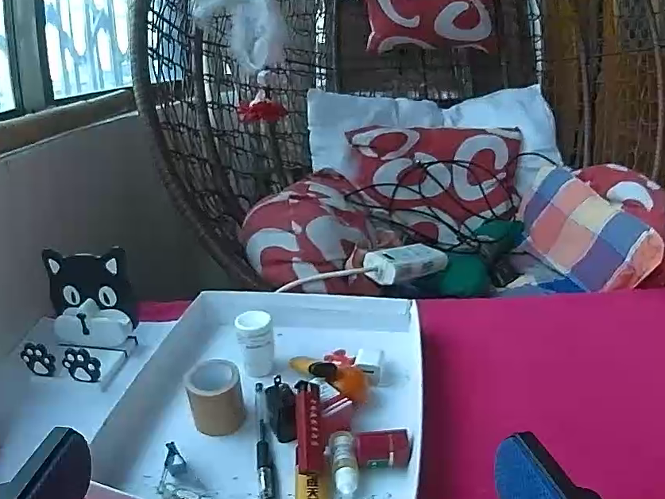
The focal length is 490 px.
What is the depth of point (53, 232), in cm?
64.4
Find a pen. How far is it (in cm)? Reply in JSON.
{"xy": [264, 451], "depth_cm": 38.7}
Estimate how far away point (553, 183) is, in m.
0.79
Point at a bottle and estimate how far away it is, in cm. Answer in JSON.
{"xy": [255, 342], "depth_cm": 46.8}
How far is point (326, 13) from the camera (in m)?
0.99
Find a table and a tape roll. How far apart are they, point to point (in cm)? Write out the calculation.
Table: at (616, 419), depth ≈ 37.4 cm
Tape roll: at (215, 397), depth ≈ 39.7 cm
Offset across the image ≈ 36.7 cm
Depth offset = 39.7 - 37.4 = 2.3 cm
Total distance = sqrt(offset across the image^2 + depth offset^2) = sqrt(36.7^2 + 2.3^2) = 36.8 cm
